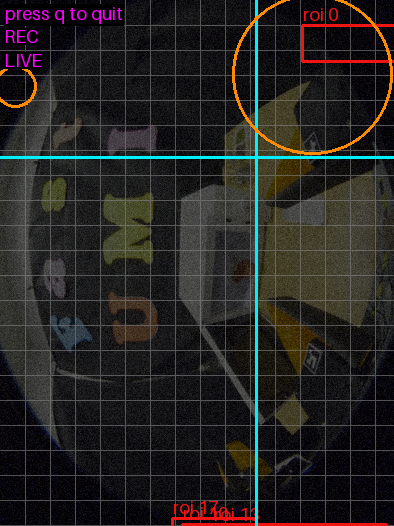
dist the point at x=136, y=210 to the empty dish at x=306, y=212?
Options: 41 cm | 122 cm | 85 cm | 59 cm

85 cm

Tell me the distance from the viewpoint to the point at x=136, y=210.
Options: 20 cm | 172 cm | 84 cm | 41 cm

84 cm

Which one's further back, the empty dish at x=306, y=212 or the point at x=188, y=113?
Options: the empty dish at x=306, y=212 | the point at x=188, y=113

the point at x=188, y=113

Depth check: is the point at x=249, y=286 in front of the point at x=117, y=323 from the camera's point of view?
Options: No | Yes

Yes

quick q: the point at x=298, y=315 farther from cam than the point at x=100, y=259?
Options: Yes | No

No

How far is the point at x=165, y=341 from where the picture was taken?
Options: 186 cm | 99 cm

99 cm

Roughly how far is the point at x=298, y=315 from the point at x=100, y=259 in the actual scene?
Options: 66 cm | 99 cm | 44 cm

99 cm

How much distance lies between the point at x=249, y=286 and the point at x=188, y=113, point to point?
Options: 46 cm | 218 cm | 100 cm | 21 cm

100 cm

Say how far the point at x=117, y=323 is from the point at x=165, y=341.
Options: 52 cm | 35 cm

35 cm

